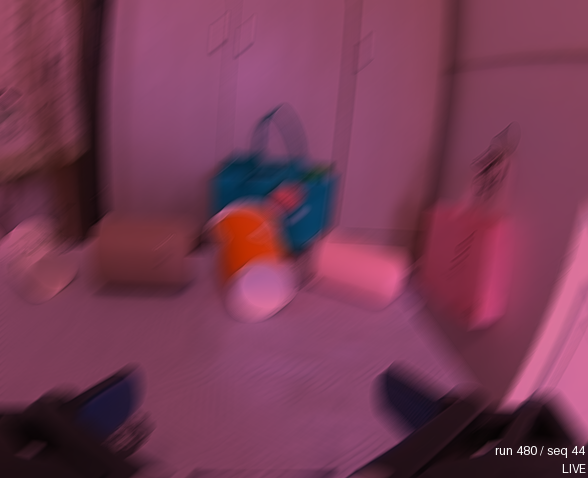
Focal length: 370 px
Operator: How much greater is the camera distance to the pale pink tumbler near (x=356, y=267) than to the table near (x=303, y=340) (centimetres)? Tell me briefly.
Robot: My estimate is 8.1 cm.
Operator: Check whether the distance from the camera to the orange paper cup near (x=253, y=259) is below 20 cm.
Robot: No.
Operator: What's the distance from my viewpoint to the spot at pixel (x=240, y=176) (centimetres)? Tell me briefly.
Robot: The spot at pixel (x=240, y=176) sits about 87.2 cm away.
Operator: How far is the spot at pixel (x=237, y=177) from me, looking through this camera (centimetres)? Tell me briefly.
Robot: 87.1 cm or so.
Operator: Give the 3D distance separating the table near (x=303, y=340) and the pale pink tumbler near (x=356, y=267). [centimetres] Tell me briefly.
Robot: Estimated: 11.9 cm.
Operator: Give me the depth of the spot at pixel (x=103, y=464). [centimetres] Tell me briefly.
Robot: 5.2 cm, roughly.
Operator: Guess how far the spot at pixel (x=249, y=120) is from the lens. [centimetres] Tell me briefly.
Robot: Close to 101.8 cm.
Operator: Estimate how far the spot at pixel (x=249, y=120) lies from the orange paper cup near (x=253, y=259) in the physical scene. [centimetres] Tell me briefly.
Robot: ~75.8 cm
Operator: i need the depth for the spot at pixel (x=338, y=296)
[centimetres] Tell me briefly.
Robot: Roughly 42.5 cm.
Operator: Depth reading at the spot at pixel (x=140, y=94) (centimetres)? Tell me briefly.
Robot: I'd estimate 92.0 cm.
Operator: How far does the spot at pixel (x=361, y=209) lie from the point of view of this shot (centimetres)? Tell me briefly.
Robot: Roughly 119.6 cm from the viewpoint.
